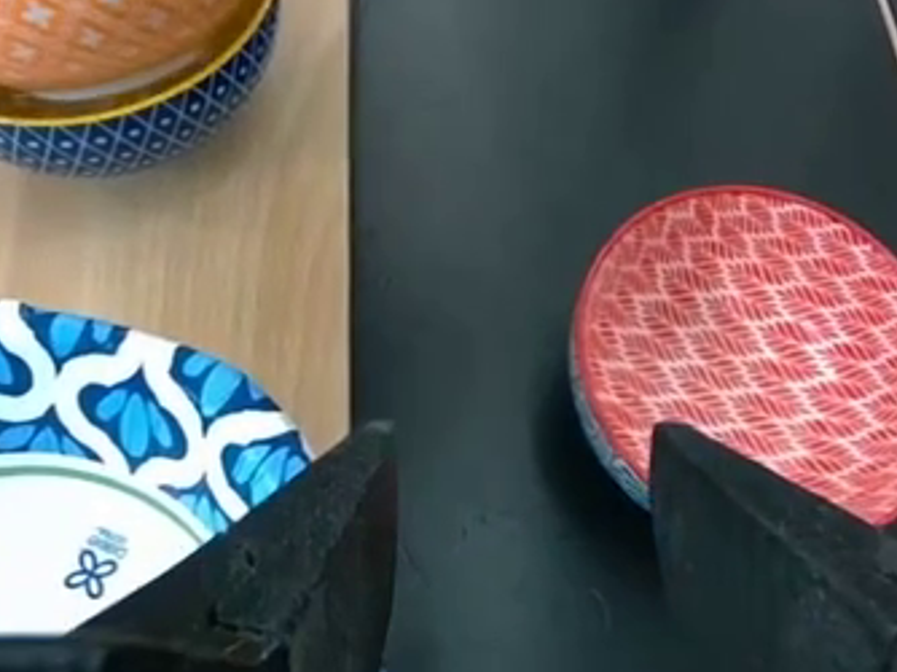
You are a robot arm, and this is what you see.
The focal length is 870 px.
sideways + vertical offset from gripper axis to the yellow-rimmed blue bowl at (95, 114)
Left by 11 cm, up by 2 cm
Along the approach direction, how far must the gripper still advance to reach the yellow-rimmed blue bowl at (95, 114)?
Roughly 15 cm
